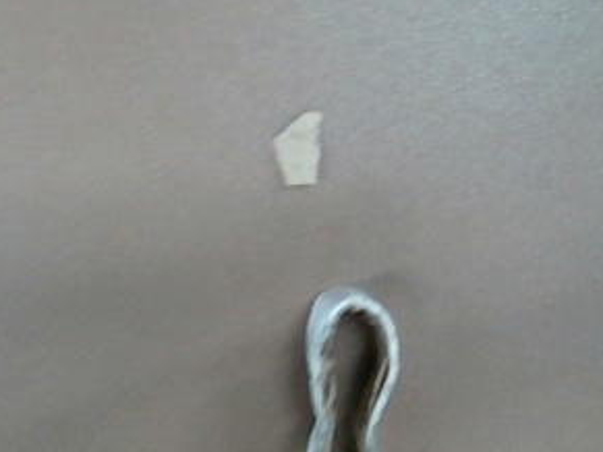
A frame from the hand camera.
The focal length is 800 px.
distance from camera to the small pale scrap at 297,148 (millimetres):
199
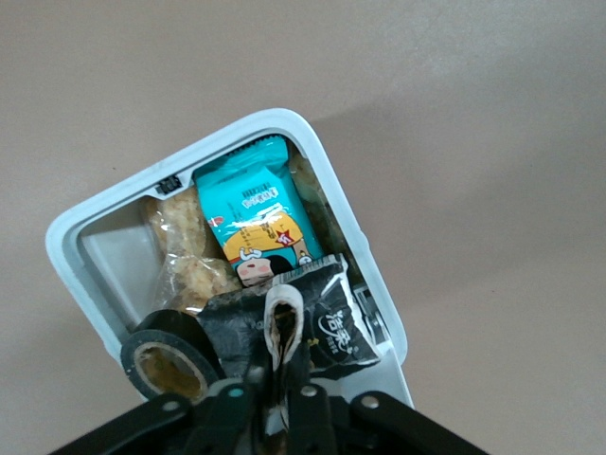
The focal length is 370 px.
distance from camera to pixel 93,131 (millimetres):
292
